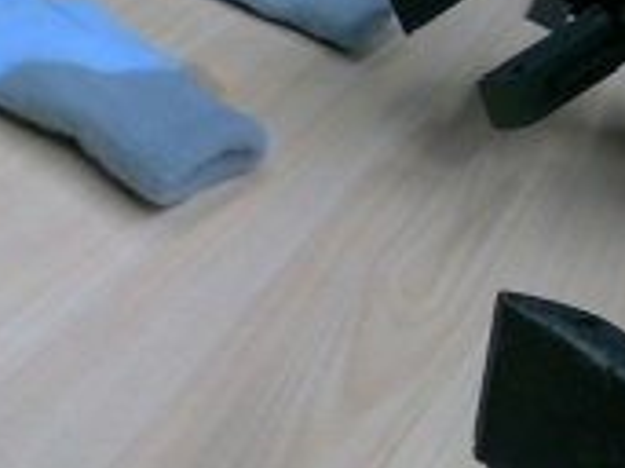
Range to the point at <498, 85> in cm? Round it. Tell me briefly.
Estimated at 26 cm.

Between the point at <78, 199> and the point at <422, 224>, how much farther out is the latter in cm? Round it. Tell me briefly.
Just about 6 cm.

What is the depth value of the point at <1, 148> in cm? Round it. Tell me briefly.
The camera is 22 cm from the point at <1, 148>.

